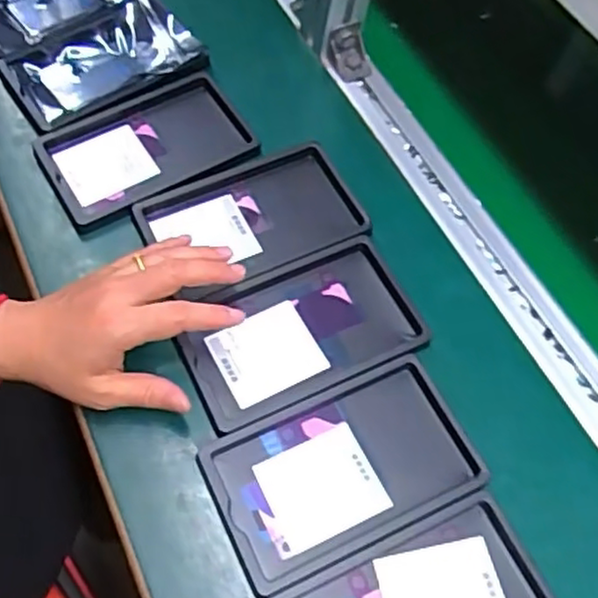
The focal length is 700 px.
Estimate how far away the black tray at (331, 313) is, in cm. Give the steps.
Opposite edges: (192, 378), (397, 285)
Actual size ≈ 15.6 cm
Size in pixels = sqrt((397 - 192)^2 + (378 - 285)^2) = 225 px
Distance from the camera = focal length * actual size / size in pixels = 700 * 15.6 / 225 = 48.5 cm
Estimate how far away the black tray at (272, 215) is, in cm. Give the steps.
Opposite edges: (145, 244), (336, 172)
Actual size ≈ 15.3 cm
Size in pixels = sqrt((336 - 145)^2 + (244 - 172)^2) = 204 px
Distance from the camera = focal length * actual size / size in pixels = 700 * 15.3 / 204 = 52.5 cm
